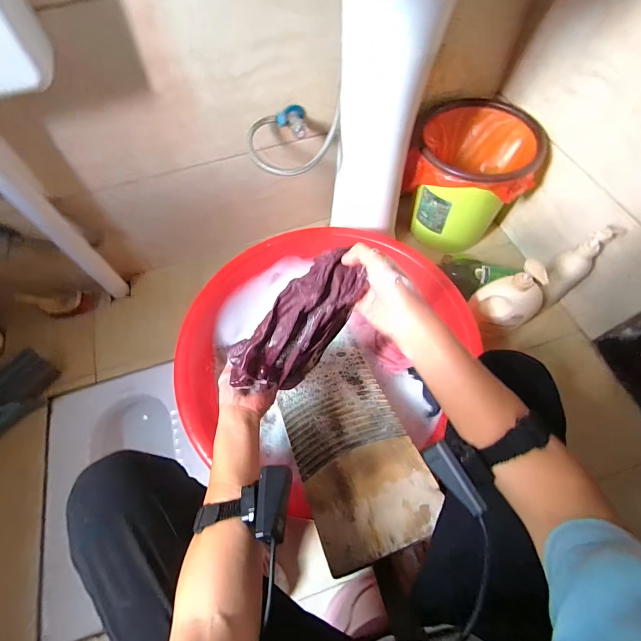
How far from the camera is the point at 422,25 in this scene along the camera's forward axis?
0.480 meters

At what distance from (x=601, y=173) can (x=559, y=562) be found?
77.3 centimetres

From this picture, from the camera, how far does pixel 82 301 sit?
88.2cm

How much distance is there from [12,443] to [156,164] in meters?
0.702

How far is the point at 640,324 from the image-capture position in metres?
0.797

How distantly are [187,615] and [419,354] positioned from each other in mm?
312

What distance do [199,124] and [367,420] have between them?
0.672 metres

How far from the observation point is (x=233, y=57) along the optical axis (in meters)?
0.612

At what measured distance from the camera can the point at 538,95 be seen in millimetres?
742

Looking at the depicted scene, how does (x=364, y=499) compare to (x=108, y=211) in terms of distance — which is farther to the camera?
(x=108, y=211)

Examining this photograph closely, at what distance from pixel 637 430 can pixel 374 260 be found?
766 millimetres

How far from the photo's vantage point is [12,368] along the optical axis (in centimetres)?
74.2

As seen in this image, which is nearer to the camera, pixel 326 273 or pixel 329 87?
pixel 326 273

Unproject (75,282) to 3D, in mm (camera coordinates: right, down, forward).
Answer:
(-635, -99, 868)

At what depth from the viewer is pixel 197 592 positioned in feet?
0.982

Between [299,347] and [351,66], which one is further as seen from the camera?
[351,66]

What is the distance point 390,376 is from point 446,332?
0.394 meters

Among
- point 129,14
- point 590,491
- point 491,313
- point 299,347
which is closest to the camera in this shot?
point 590,491

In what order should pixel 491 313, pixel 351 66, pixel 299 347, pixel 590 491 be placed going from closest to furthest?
pixel 590 491, pixel 299 347, pixel 351 66, pixel 491 313

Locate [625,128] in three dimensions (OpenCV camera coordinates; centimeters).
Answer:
(56.5, -35.6, 62.1)

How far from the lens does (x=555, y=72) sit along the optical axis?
2.282 ft

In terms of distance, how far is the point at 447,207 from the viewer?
80.5 centimetres

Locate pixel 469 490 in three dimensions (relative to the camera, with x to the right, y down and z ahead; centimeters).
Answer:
(13.4, 15.2, 30.1)
